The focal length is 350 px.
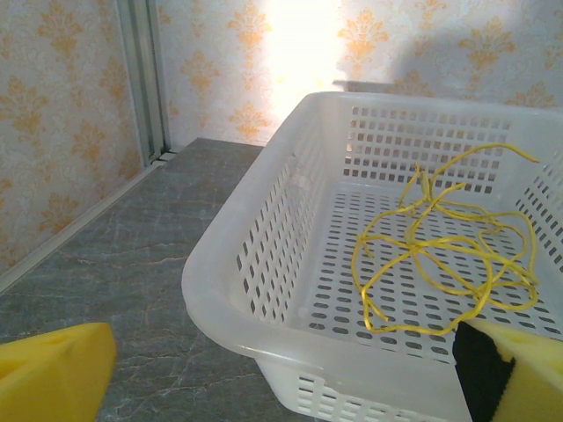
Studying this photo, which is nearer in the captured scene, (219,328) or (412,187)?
(219,328)

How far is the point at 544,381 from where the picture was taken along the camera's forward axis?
6.3 centimetres

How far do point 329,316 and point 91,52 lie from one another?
0.395 meters

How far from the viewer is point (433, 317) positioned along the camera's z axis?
0.794ft

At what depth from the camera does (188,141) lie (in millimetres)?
545

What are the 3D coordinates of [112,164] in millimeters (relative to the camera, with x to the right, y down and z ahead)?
(-224, -64, 467)

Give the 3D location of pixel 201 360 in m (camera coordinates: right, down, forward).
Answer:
(-0.047, 0.093, 0.215)

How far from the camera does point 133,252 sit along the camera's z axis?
0.982 ft

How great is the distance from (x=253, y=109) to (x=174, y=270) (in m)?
0.293

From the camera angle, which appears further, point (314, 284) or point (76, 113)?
point (76, 113)

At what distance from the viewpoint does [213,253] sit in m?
0.144

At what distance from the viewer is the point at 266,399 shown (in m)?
0.196

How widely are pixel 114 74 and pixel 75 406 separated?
0.456 m

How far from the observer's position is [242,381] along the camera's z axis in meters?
0.204

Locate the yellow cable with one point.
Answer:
(413, 251)

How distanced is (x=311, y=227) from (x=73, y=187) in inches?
11.43

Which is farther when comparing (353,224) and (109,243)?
(353,224)

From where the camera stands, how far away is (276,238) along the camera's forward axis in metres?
0.218
